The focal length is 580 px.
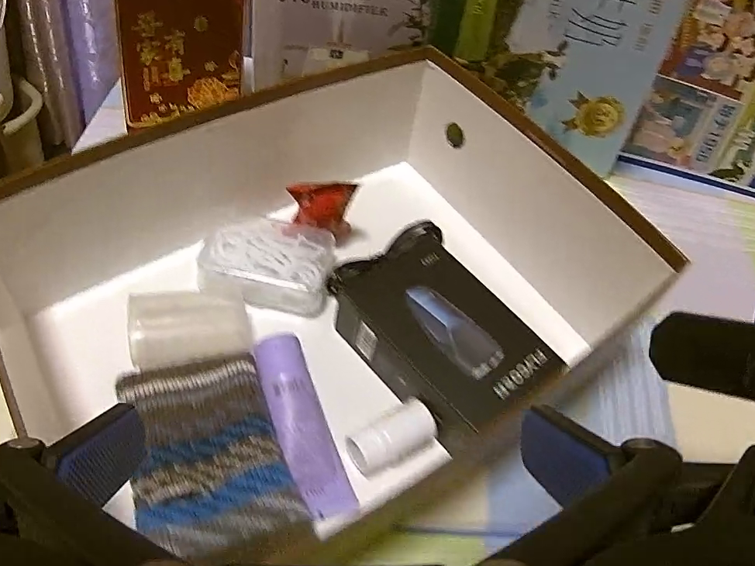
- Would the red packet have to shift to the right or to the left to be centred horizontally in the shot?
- right
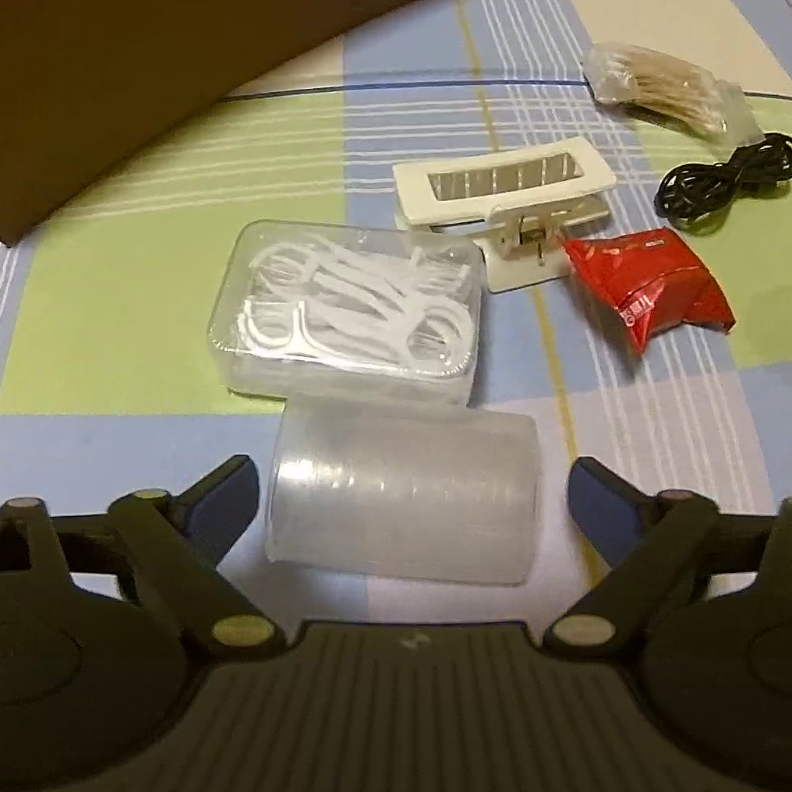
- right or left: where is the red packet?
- right
